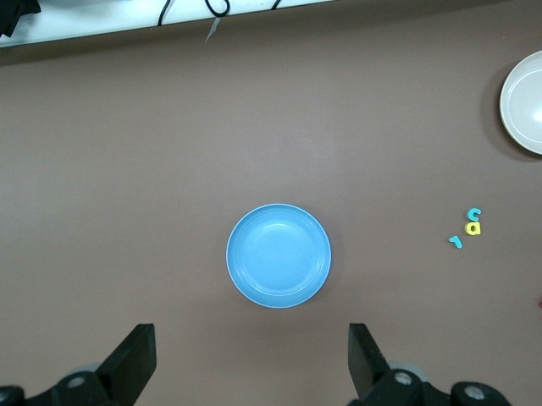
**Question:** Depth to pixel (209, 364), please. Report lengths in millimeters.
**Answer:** 644mm.

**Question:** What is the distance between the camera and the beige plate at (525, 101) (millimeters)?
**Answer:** 612mm.

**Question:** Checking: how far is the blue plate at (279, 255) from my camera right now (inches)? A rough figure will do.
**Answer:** 25in.

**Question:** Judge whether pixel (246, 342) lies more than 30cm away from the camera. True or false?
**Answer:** True.

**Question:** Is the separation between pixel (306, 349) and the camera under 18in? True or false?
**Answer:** False.

